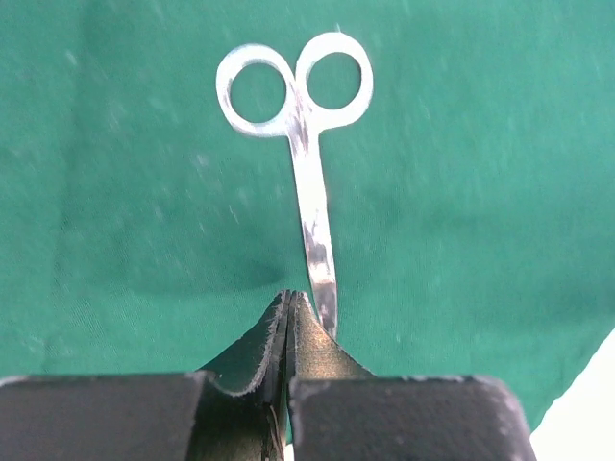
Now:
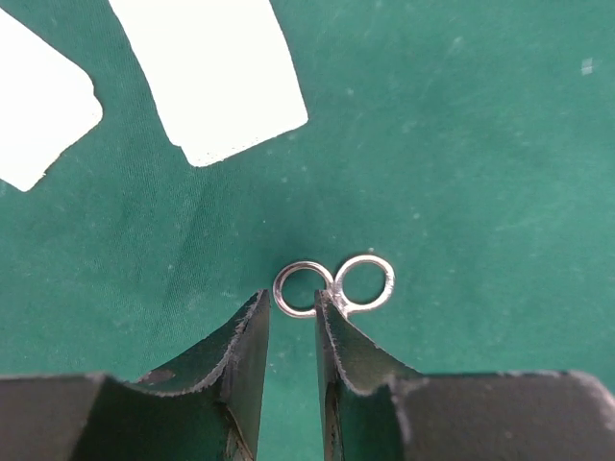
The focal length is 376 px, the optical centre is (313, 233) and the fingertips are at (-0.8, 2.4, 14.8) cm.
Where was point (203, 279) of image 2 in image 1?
[122, 79]
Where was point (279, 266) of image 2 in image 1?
[221, 51]
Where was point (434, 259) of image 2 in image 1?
[420, 44]
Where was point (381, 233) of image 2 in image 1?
[349, 5]
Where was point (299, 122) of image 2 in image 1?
out of view
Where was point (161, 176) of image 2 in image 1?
out of view
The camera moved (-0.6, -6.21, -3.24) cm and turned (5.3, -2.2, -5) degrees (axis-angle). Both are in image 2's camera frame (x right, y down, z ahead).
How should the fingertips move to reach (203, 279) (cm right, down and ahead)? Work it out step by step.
In image 1: (122, 79)
Lens distortion: small
Without the rotation = (122, 79) rotated by (-5.3, 2.2, 5) degrees = (158, 106)
Disparity in y = 106 − 279 = -173 px
Pixels from centre = 106 − 233 = -127 px
Depth = (focal length × move down − pixels from centre × move ahead) / disparity = (376 × (-6.21) − (-127) × (-3.24)) / (-173) = (-2334.96 − 411.48) / (-173) = -2746.44 / (-173) = 15.9 cm
Right of the camera = (x − centre x) × depth / focal length = (203 − 313) × 15.9 / 376 = -4.7 cm
Down from the camera = (y − centre y) × depth / focal length = (279 − 233) × 15.9 / 376 = 1.9 cm
Offset = (right, down, depth) − fingertips = (-4.7, 1.9, 15.9) − (-0.8, 2.4, 14.8) = (-3.9, -0.5, 1.1) cm
If I closed now, would that point be between the fingertips? maybe
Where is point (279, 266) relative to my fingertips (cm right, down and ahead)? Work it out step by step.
In image 1: (221, 51)
Lens distortion: small
Without the rotation = (221, 51) rotated by (-5.3, 2.2, 5) degrees = (253, 87)
Disparity in y = 87 − 266 = -179 px
Pixels from centre = 87 − 233 = -146 px
Depth = (focal length × move down − pixels from centre × move ahead) / disparity = (376 × (-6.21) − (-146) × (-3.24)) / (-179) = (-2334.96 − 473.04) / (-179) = -2808 / (-179) = 15.7 cm
Right of the camera = (x − centre x) × depth / focal length = (279 − 313) × 15.7 / 376 = -1.4 cm
Down from the camera = (y − centre y) × depth / focal length = (266 − 233) × 15.7 / 376 = 1.4 cm
Offset = (right, down, depth) − fingertips = (-1.4, 1.4, 15.7) − (-0.8, 2.4, 14.8) = (-0.6, -1.0, 0.9) cm
If I closed now, would that point be between the fingertips? maybe
